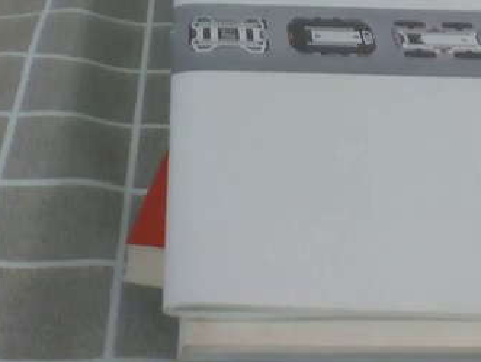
How far away does the spot at (x=76, y=218) sit from the point where this was shot? (in cm) Tell me briefly. 31.3 cm, roughly.
How far away does the spot at (x=288, y=300) sit from the point where this was shot? (in cm) Tell me briefly. 21.7 cm, roughly.
How far away does the spot at (x=377, y=148) sit from the point where this was shot? (in cm) Tell me briefly. 26.0 cm, roughly.
